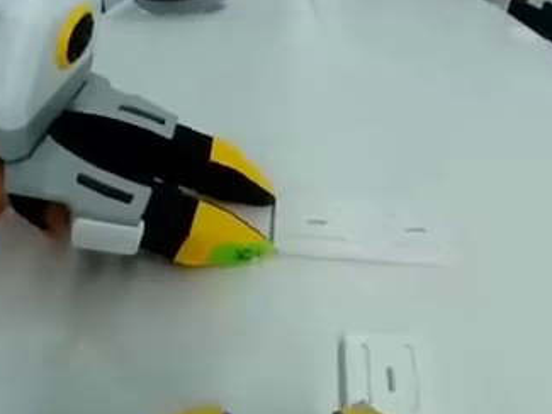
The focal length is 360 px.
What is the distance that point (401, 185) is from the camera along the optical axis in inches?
9.50

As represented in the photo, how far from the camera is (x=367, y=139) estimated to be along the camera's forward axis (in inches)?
10.87

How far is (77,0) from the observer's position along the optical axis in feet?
0.350

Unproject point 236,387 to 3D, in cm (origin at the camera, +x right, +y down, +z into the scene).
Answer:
(-1.7, 7.9, 14.2)

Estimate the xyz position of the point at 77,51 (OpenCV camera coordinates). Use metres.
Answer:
(-0.084, -0.069, 0.127)

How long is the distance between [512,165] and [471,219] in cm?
11.1

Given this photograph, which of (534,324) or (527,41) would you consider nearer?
(534,324)

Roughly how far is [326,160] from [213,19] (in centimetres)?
34.4

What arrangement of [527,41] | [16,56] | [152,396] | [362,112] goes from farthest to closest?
[527,41] > [362,112] > [152,396] > [16,56]

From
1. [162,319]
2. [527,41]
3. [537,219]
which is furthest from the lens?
[527,41]

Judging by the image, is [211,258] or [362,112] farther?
[362,112]

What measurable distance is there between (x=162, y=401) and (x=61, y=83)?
14.4 cm

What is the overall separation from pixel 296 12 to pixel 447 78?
26.2cm

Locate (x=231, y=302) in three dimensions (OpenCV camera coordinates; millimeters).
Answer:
(-22, 47, 171)

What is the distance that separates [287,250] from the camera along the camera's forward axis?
0.196 meters

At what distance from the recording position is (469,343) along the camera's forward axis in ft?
0.530

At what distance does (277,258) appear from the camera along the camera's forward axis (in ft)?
0.629

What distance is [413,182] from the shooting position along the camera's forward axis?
0.246m

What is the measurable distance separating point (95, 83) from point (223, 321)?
14.6cm

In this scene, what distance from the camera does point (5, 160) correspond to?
0.115 meters

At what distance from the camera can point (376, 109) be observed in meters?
0.312

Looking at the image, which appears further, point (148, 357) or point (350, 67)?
point (350, 67)

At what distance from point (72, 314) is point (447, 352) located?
0.195 metres
